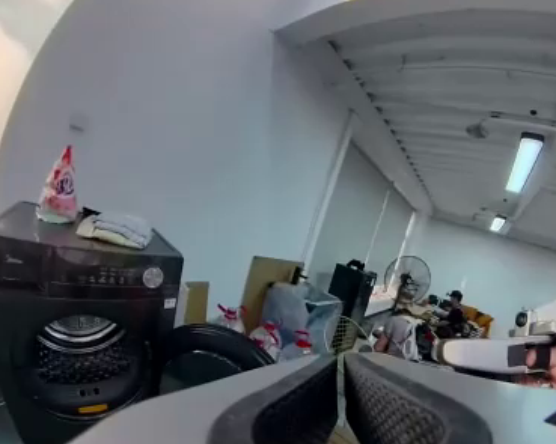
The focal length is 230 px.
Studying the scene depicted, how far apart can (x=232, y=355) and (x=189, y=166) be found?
114.6 cm

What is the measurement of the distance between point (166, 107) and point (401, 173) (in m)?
3.40

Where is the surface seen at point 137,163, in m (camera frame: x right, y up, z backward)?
(-0.773, 0.322, -1.206)

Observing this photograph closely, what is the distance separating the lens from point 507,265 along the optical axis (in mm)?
3495

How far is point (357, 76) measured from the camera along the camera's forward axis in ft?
6.46

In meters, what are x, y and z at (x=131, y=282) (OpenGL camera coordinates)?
(-0.430, -0.163, -0.624)

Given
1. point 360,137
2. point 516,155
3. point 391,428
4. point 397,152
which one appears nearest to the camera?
point 391,428

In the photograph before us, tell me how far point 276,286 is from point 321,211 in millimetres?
886

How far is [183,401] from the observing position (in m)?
0.07

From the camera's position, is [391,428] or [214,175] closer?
[391,428]

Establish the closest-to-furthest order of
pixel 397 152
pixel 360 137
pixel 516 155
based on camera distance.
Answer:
pixel 516 155
pixel 360 137
pixel 397 152

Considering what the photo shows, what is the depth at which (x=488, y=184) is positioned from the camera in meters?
2.49

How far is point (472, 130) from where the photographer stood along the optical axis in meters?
1.31

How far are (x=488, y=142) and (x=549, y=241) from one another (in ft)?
12.29

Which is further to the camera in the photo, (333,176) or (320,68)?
(333,176)

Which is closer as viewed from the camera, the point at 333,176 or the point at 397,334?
the point at 397,334

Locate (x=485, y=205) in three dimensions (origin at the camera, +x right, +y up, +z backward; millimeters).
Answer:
(3916, 414, -3191)

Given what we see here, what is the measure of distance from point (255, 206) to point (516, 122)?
7.775 ft

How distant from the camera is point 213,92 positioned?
137.9 centimetres

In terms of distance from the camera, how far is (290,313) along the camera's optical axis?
169.5 centimetres

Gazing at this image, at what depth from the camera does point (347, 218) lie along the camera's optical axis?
2826 millimetres

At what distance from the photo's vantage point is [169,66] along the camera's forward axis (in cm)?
117.3

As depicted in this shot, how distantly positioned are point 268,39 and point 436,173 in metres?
3.28
